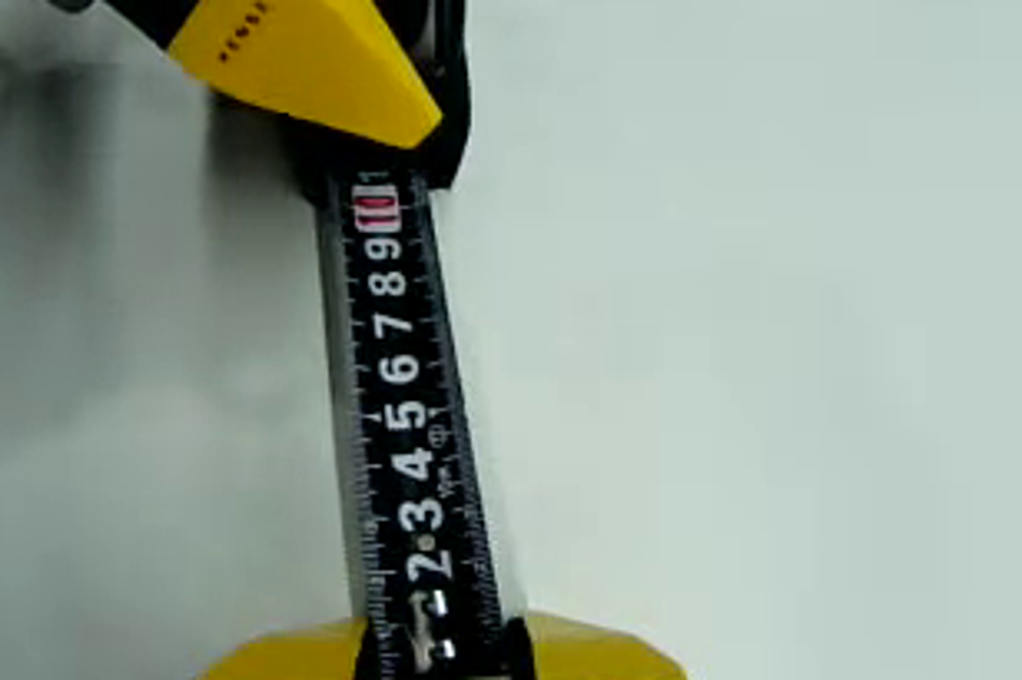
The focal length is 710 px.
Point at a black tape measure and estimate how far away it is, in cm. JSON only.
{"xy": [419, 535], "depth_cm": 11.6}
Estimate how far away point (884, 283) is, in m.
0.16
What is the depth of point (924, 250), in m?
0.16
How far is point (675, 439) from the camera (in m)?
0.14
